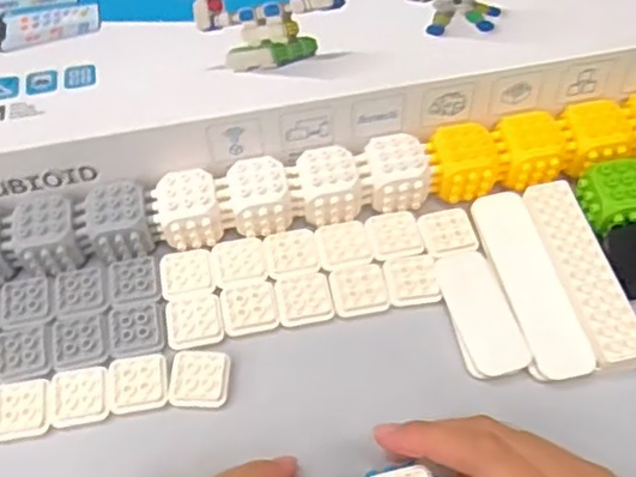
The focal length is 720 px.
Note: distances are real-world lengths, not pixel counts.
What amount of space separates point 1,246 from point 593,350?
296mm

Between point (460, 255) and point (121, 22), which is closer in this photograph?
point (460, 255)

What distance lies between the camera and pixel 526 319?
352mm

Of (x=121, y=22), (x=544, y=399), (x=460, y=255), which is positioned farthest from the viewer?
(x=121, y=22)

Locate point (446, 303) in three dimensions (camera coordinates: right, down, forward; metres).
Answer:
(0.065, 0.033, 0.362)

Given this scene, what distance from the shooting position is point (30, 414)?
33.5cm

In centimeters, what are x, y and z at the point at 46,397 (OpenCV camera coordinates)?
(-13.0, 7.6, 34.0)

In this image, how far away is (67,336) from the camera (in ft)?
1.170

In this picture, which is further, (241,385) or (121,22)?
(121,22)

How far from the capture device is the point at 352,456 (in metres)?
0.329

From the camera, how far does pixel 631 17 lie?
0.396 meters

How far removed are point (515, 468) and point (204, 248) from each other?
0.650 ft

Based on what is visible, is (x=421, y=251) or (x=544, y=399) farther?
(x=421, y=251)

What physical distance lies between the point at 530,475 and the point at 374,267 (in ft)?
0.467

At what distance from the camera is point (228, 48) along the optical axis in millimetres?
392

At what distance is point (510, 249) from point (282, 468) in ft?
0.551

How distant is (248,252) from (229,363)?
0.065 m

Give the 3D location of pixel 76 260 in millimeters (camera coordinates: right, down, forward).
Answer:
(-127, 12, 374)

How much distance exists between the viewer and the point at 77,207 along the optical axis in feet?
1.210

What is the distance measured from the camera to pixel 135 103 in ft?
1.218

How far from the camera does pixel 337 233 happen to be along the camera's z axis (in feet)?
1.263

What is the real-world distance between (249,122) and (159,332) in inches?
4.60

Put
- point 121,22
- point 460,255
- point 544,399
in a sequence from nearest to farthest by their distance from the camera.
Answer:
point 544,399, point 460,255, point 121,22
